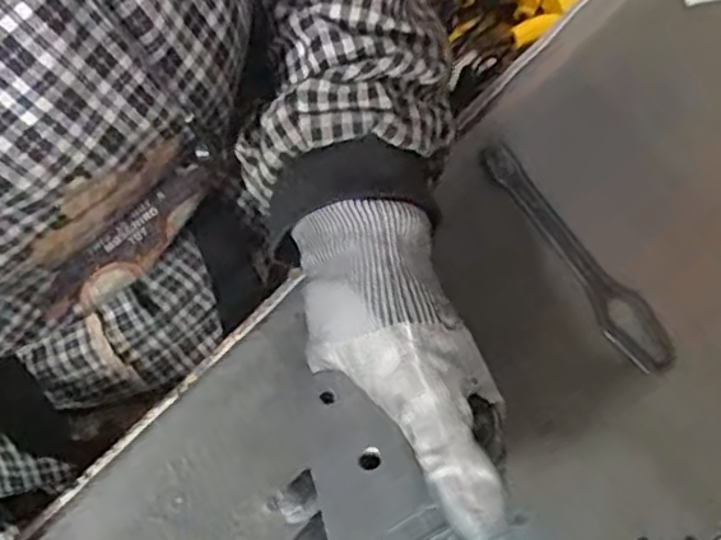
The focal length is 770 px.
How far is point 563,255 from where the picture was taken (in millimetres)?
398

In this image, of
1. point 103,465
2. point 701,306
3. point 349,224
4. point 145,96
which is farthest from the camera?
point 701,306

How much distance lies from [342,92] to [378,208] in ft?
0.184

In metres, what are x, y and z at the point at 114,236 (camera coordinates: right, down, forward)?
(-0.113, -0.015, 0.352)

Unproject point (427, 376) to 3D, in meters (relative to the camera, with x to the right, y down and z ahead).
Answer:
(0.025, 0.039, 0.283)

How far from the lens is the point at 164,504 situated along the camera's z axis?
360 mm

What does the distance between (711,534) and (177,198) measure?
29.7 centimetres

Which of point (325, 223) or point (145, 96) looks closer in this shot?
point (145, 96)

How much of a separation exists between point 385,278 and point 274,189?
0.074 metres

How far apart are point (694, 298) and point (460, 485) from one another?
0.701ft

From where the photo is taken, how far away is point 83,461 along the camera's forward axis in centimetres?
48.8

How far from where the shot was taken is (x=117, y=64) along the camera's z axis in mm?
259

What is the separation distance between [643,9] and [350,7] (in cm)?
20.7

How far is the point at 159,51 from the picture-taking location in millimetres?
270

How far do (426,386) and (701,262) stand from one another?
0.710ft

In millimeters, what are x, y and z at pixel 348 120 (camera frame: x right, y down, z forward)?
(-5, -63, 321)

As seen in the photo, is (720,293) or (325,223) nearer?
(325,223)

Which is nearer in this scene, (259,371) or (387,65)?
(387,65)

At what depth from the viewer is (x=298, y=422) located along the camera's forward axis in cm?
37.1

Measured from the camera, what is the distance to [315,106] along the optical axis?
0.327m

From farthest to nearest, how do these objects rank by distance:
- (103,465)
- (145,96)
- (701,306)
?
(701,306)
(103,465)
(145,96)

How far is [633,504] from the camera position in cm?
36.7

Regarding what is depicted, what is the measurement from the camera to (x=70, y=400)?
1.502ft
